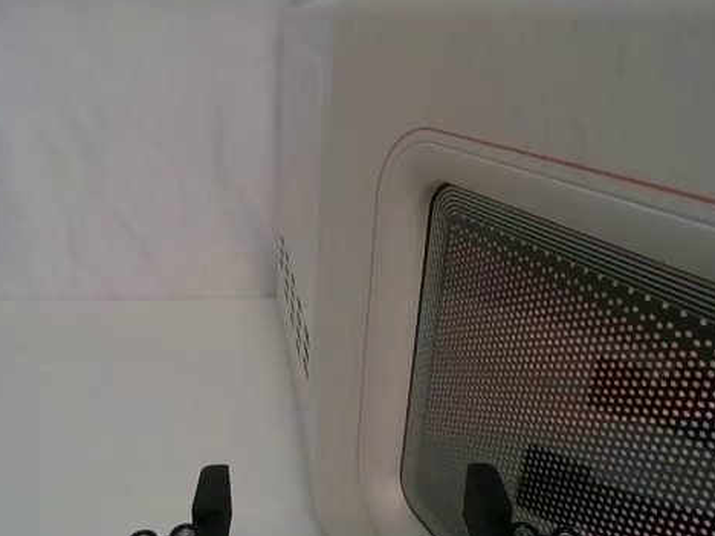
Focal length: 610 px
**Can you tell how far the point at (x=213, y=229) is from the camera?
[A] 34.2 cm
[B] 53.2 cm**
B

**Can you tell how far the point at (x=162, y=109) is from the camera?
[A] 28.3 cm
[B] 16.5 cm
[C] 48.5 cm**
C

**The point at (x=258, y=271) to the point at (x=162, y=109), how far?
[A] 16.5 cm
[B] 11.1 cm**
A

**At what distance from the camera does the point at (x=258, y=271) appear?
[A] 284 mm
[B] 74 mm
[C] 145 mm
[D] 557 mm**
D

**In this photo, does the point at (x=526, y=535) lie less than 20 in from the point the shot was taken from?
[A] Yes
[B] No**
A

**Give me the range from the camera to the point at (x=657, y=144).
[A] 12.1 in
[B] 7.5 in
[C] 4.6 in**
C

